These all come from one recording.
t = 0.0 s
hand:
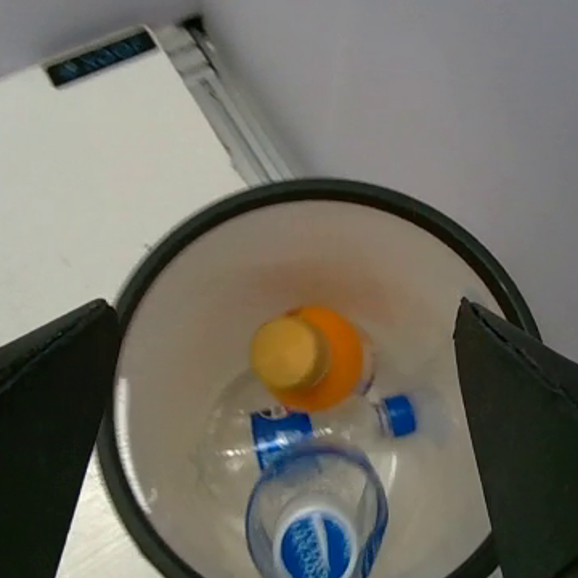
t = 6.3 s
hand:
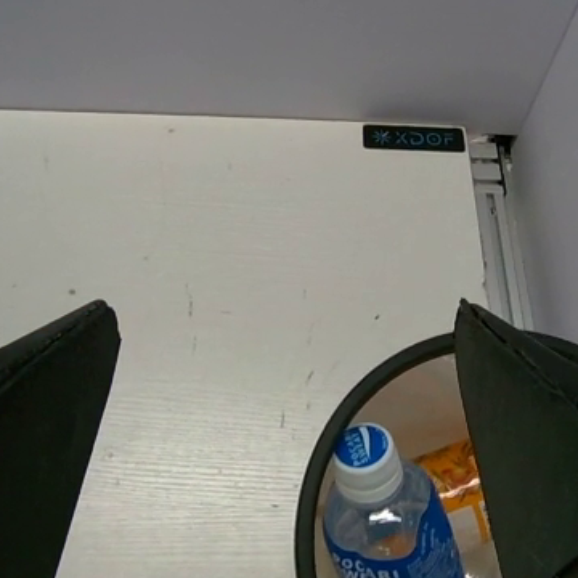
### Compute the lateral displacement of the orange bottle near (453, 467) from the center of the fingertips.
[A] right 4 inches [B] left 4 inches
[A]

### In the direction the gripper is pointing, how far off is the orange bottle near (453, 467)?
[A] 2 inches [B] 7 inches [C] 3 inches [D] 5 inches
[A]

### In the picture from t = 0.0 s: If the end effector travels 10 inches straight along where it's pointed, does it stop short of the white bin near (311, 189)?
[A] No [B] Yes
[A]

